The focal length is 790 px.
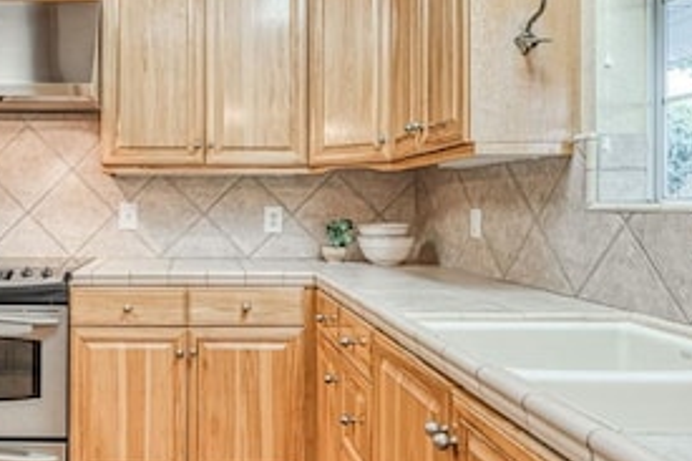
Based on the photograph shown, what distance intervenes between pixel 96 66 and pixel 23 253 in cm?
98

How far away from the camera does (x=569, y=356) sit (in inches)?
71.0

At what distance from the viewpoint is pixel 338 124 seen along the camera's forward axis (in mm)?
3224

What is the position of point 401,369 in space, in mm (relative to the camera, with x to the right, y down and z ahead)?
(115, 306, 1794)

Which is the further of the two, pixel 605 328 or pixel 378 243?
pixel 378 243

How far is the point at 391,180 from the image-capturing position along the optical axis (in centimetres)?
372

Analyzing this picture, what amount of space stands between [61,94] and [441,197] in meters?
1.63

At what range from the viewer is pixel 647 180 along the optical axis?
217 centimetres

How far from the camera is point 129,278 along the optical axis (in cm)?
291

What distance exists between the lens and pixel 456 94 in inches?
92.7

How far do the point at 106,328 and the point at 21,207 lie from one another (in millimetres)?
930

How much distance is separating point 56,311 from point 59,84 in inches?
34.9

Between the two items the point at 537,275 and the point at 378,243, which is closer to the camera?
the point at 537,275

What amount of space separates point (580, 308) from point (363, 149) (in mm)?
1286

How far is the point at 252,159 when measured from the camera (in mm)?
3266

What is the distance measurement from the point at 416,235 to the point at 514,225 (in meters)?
1.04

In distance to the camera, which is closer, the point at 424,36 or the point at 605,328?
the point at 605,328

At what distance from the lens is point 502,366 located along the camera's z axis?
1331 millimetres

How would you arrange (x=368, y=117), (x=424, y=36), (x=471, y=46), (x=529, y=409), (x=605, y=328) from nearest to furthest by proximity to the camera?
(x=529, y=409), (x=605, y=328), (x=471, y=46), (x=424, y=36), (x=368, y=117)

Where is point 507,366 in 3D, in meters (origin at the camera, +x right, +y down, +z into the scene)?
(0.26, 0.22, 1.36)

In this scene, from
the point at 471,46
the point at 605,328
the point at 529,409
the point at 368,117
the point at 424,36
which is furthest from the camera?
the point at 368,117

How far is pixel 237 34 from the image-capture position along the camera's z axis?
10.6ft

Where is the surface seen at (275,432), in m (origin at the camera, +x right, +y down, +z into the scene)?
(-0.28, 0.76, 3.00)
